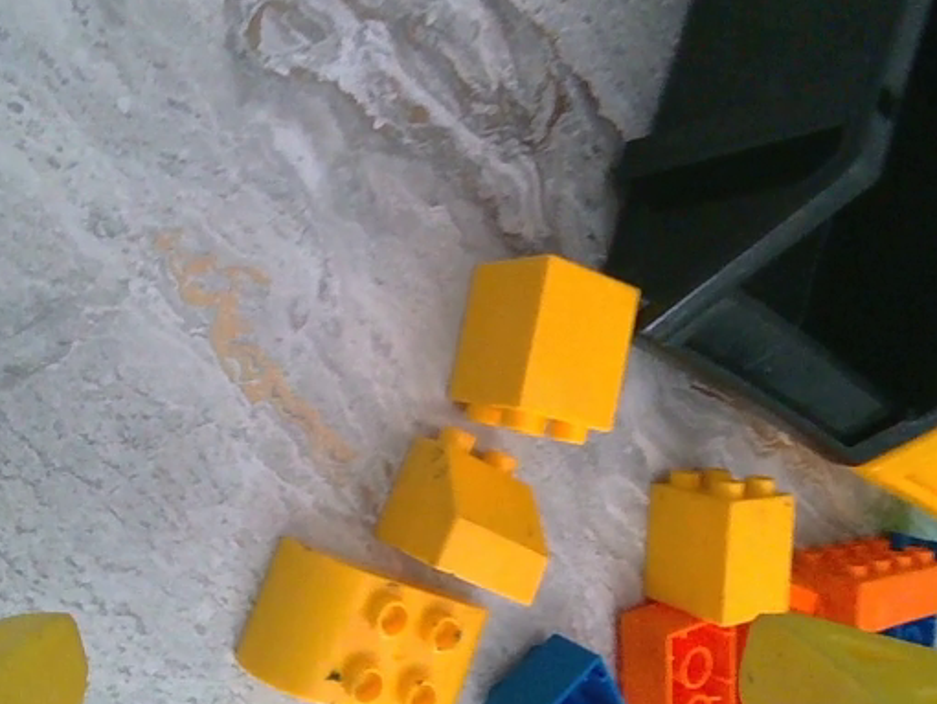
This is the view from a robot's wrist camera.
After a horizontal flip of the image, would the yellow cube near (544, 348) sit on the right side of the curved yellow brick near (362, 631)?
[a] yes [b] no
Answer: [b] no
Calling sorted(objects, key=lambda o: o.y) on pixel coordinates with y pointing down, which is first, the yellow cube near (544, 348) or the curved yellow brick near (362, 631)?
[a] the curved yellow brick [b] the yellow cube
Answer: [b] the yellow cube
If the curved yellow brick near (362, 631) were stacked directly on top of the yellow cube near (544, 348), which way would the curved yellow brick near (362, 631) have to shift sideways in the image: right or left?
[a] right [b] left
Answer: [a] right
